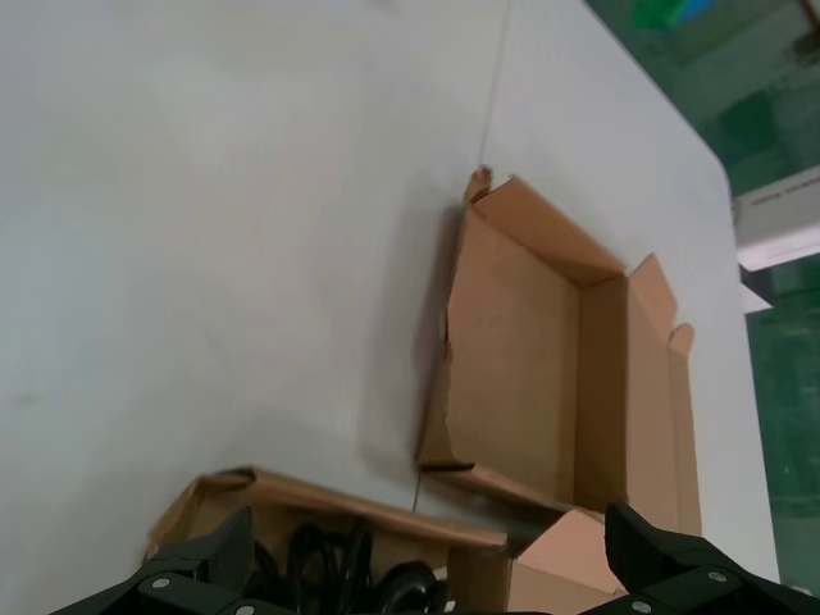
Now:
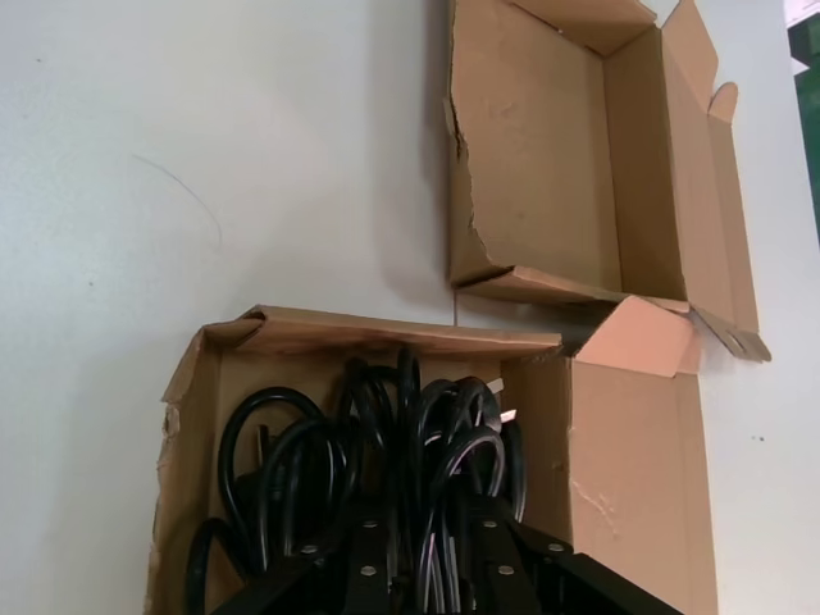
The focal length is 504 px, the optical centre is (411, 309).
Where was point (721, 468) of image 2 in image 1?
out of view
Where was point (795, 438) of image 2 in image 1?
out of view
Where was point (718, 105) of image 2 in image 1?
[676, 340]
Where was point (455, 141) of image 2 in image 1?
[443, 347]
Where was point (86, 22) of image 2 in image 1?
[178, 208]
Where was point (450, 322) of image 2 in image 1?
[410, 503]
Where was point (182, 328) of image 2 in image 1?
[176, 467]
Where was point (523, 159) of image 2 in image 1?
[500, 364]
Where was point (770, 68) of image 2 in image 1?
[725, 314]
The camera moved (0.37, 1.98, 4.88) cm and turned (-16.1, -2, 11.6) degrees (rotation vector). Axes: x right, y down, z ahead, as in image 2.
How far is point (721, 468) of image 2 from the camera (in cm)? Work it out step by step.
Match in image 1: out of view, so can't triangulate
Depth by eye: about 43.4 cm
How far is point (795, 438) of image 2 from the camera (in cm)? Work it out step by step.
Match in image 1: out of view, so can't triangulate
Depth by eye: about 51.1 cm
